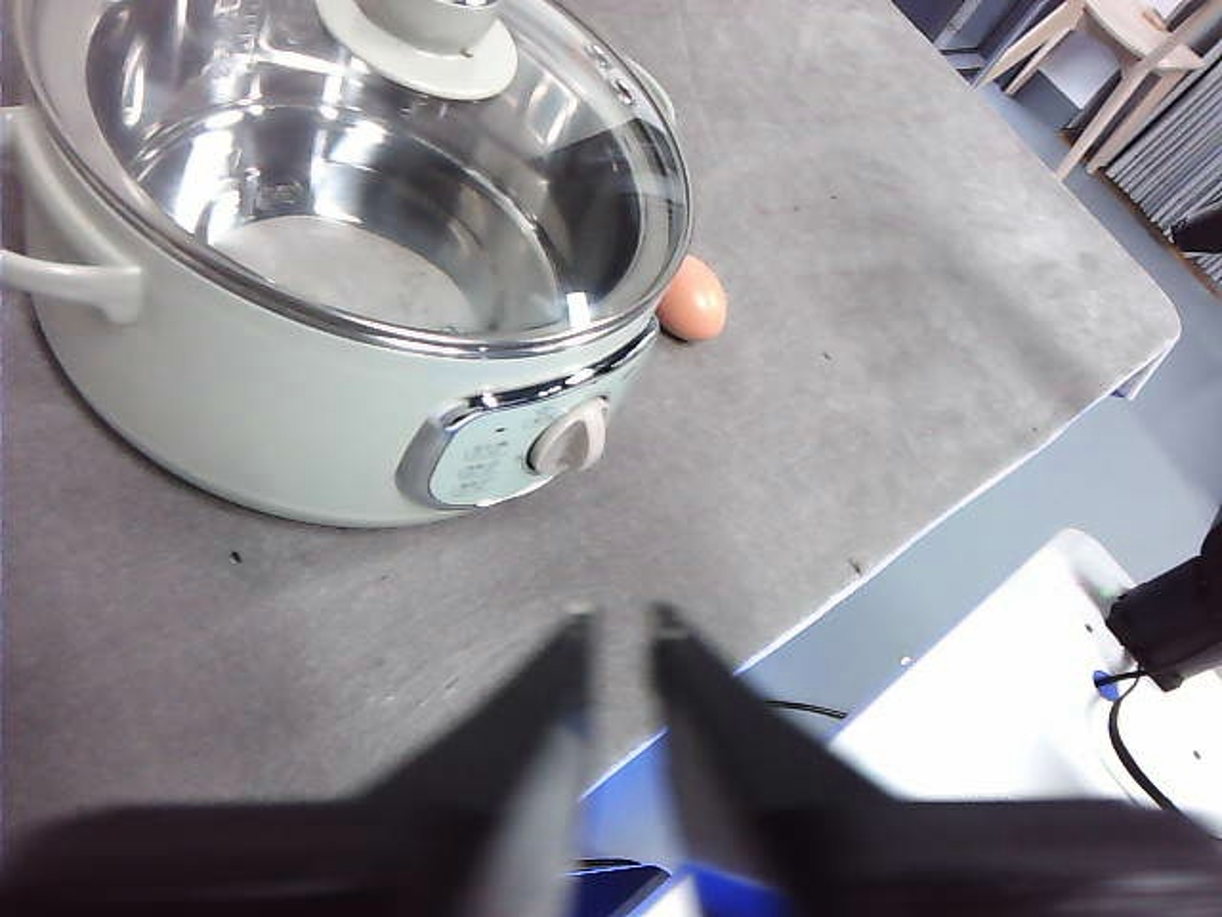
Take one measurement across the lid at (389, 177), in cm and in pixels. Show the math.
Real size ≈ 22.1 cm
Edge pixels: (88, 177), (686, 177)
Size in pixels = 686 - 88 = 598 px
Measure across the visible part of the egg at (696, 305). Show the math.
Real size ≈ 4.6 cm
Edge pixels: (678, 337), (714, 274)
Size in pixels = √((714 - 678)² + (337 - 274)²) = 73 px
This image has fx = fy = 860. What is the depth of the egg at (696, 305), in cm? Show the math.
Depth = focal length · real size / size in pixels = 860 · 4.6 / 73 = 54.2 cm
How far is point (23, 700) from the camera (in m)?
0.287
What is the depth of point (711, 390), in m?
0.518
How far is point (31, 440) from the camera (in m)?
0.332
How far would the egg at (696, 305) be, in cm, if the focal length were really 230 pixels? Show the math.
Depth = focal length · real size / size in pixels = 230 · 4.6 / 73 = 14.5 cm
